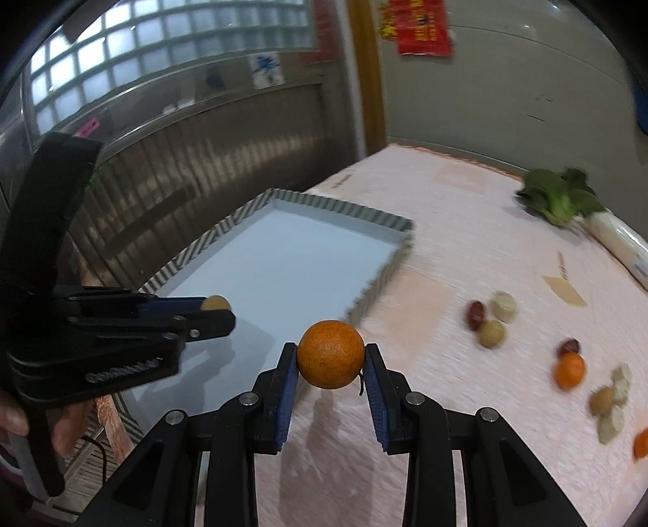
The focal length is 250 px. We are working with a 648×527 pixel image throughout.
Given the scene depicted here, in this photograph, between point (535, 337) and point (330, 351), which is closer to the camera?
point (330, 351)

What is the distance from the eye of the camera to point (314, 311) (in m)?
0.23

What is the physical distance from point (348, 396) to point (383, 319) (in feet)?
0.25

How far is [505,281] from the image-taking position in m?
0.22

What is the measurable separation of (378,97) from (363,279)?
0.67 meters

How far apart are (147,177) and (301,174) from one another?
0.37 m

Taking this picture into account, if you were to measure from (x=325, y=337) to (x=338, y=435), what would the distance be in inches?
3.73

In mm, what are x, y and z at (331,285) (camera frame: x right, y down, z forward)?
(6, -2, 250)

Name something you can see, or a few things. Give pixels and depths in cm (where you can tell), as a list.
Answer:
- long white wrapped radish (620, 239)
- pale chunk (504, 307): 18.4 cm
- dark red date (476, 313): 18.8 cm
- tan round fruit (491, 333): 16.9 cm
- leafy green vegetable (561, 200)
- small orange fruit (641, 443)

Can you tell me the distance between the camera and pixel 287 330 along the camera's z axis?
22.0 centimetres

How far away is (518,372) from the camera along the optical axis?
0.15 m

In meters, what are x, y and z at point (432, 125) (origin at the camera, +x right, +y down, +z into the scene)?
(0.317, -0.481, 0.577)

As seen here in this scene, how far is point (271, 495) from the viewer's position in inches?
4.94

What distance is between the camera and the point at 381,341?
0.20 meters

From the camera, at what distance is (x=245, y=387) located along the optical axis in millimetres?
186

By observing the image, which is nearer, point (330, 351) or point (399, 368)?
point (330, 351)

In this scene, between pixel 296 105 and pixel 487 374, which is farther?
pixel 296 105

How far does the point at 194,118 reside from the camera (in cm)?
31.4
